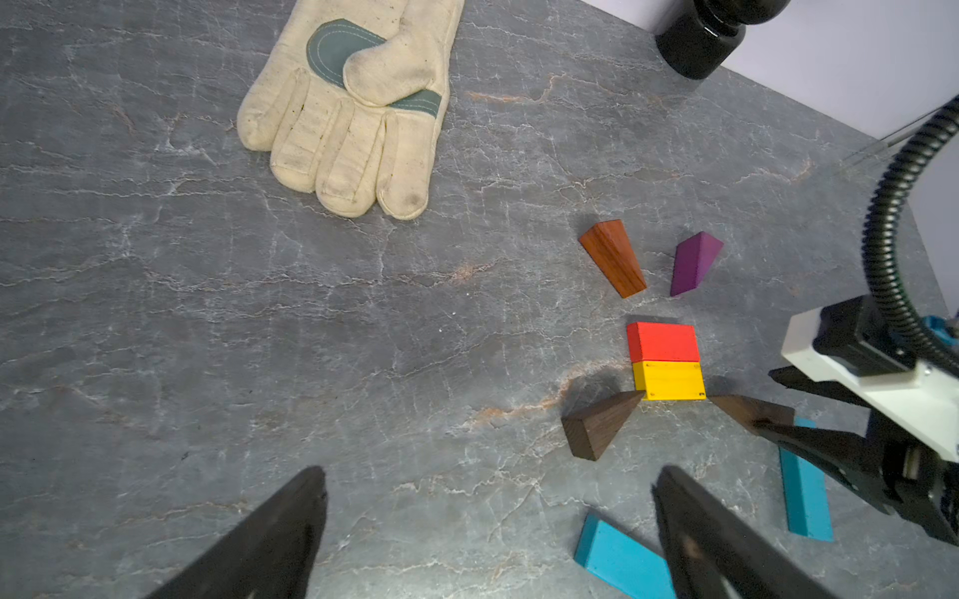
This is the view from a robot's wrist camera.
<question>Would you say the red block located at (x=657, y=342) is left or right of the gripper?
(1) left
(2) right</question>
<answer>2</answer>
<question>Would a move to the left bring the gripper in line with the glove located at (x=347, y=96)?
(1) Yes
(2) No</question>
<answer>1</answer>
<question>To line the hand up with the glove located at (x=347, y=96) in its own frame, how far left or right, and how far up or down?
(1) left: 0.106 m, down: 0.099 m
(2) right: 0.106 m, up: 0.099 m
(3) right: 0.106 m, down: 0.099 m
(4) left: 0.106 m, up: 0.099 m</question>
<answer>4</answer>
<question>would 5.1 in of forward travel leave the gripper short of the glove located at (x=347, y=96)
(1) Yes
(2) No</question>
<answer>1</answer>
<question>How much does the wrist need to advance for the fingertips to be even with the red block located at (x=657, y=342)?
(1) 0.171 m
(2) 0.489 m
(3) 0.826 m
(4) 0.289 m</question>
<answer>1</answer>
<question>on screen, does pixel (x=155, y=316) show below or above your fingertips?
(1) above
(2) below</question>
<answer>1</answer>
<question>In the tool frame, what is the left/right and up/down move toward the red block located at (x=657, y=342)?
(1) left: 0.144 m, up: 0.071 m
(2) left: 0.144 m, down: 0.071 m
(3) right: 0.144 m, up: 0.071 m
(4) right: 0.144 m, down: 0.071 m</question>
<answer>4</answer>
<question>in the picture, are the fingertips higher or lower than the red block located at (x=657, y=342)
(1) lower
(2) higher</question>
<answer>1</answer>
